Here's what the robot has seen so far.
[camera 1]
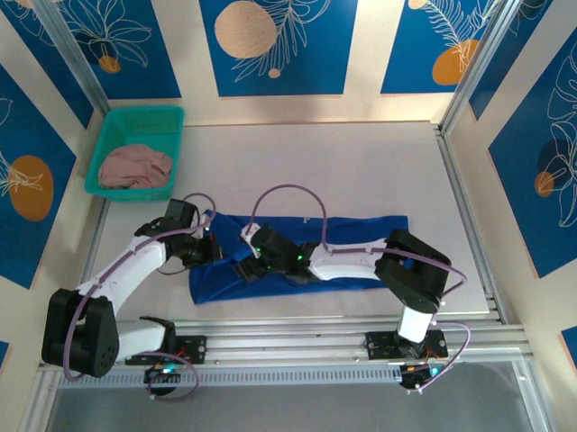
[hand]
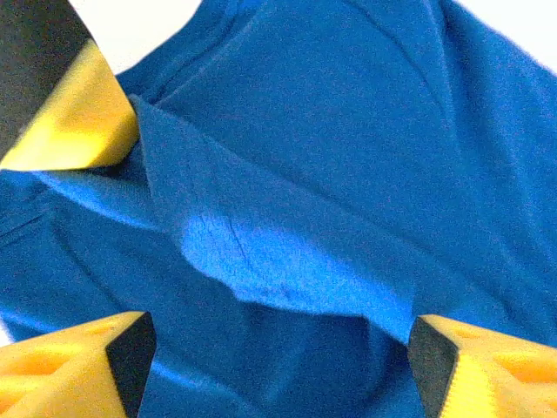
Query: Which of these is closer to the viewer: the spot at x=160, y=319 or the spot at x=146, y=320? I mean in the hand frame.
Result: The spot at x=146, y=320
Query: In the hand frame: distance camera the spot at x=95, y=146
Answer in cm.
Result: 9.5 cm
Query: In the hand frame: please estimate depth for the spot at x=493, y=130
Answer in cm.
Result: 15.0 cm
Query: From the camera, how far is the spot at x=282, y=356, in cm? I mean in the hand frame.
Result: 13.5 cm
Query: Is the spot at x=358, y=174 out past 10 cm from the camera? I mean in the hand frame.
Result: Yes
